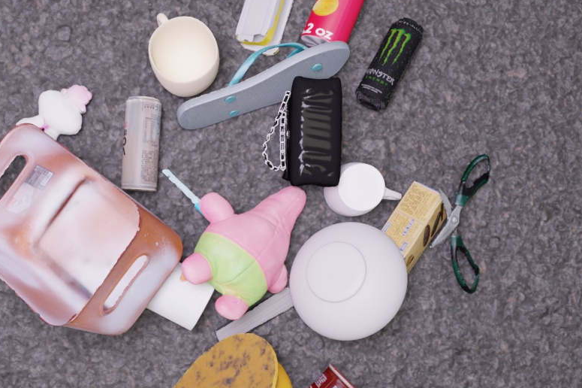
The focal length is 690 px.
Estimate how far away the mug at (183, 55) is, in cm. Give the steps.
Opposite edges: (183, 16), (183, 97)
True span ≈ 11.7 cm
Span in the image = 97 − 16 = 81 px
Distance from the camera = focal length × true span ÷ span in the image = 690 × 11.7 ÷ 81 = 99.7 cm
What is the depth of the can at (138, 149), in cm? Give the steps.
Opposite edges: (144, 96), (138, 190)
True span ≈ 14.0 cm
Span in the image = √((144 − 138)² + (190 − 96)²) = 94 px
Distance from the camera = focal length × true span ÷ span in the image = 690 × 14.0 ÷ 94 = 102.8 cm
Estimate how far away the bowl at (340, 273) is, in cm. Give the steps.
Opposite edges: (288, 281), (407, 281)
True span ≈ 17.1 cm
Span in the image = 407 − 288 = 119 px
Distance from the camera = focal length × true span ÷ span in the image = 690 × 17.1 ÷ 119 = 99.2 cm
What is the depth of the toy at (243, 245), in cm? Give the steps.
Opposite edges: (224, 198), (225, 318)
True span ≈ 17.5 cm
Span in the image = √((225 − 224)² + (318 − 198)²) = 120 px
Distance from the camera = focal length × true span ÷ span in the image = 690 × 17.5 ÷ 120 = 100.6 cm
